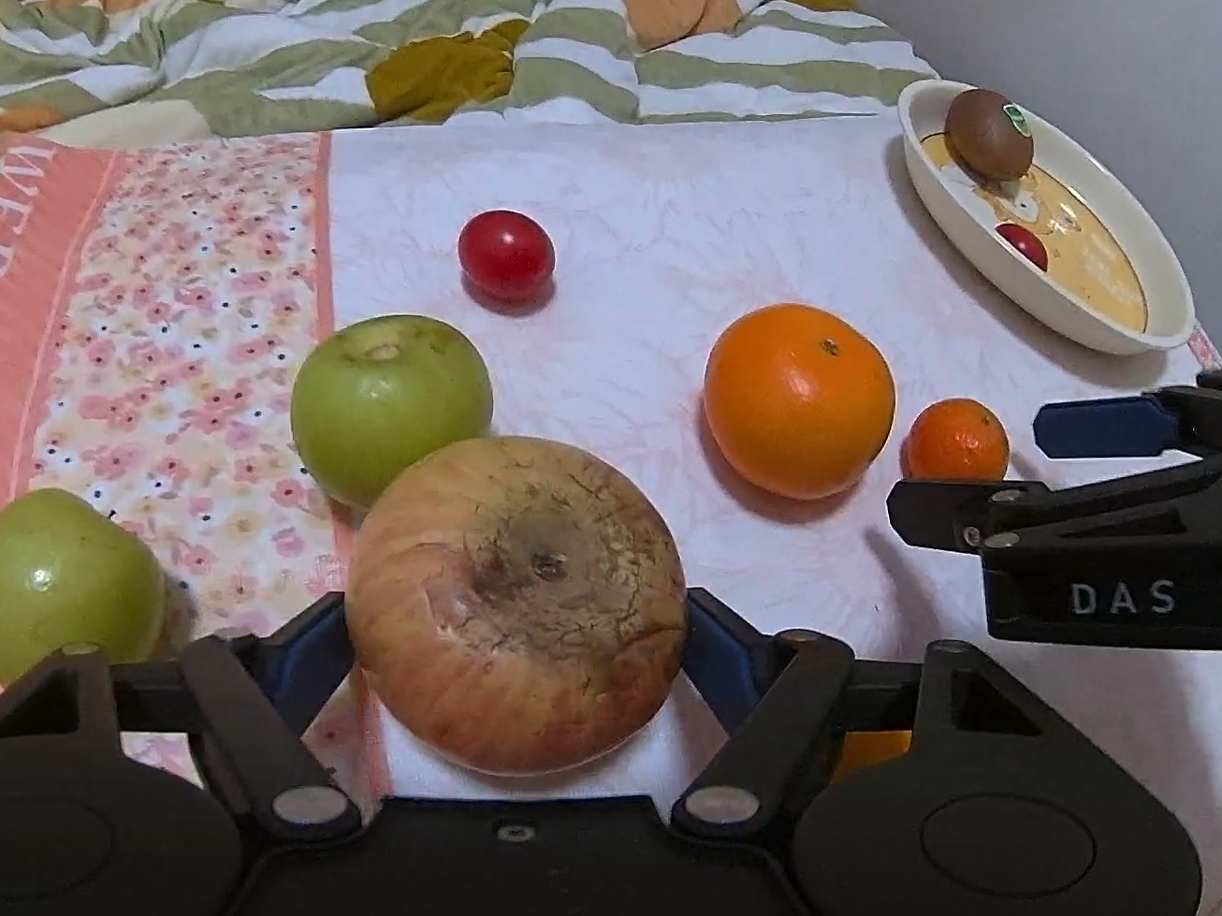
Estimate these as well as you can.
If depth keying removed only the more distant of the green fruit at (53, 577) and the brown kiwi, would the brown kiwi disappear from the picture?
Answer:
yes
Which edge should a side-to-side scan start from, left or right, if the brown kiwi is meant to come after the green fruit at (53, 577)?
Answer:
left
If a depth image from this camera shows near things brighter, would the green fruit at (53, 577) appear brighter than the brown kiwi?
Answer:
yes
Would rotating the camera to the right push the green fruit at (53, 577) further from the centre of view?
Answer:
yes
